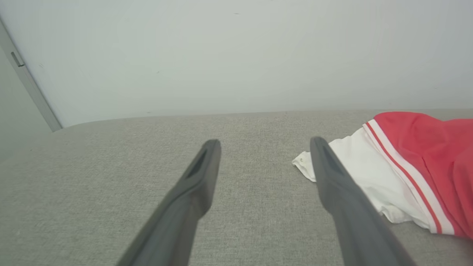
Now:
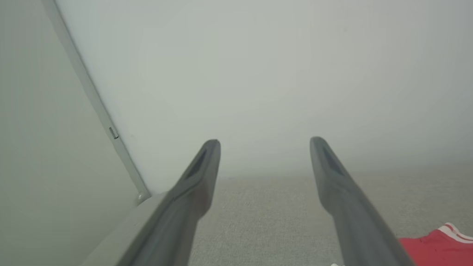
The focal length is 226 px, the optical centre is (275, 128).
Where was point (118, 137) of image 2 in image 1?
[24, 65]
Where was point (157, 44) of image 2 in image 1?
out of view
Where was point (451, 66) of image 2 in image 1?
[382, 17]
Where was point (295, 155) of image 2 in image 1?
[227, 97]
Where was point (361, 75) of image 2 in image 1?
[296, 15]
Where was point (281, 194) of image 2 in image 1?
[199, 124]
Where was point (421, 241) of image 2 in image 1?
hidden
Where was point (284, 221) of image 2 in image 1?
[194, 144]
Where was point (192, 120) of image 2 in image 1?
[111, 49]
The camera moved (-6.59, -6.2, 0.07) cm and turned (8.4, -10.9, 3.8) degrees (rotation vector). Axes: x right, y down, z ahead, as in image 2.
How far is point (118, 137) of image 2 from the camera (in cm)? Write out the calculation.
Match in image 1: (24, 65)
Lens distortion: too large to triangulate
Depth ≈ 67.3 cm
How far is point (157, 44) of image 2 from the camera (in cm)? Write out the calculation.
Match in image 1: out of view, so can't triangulate
Depth ≈ 54.8 cm
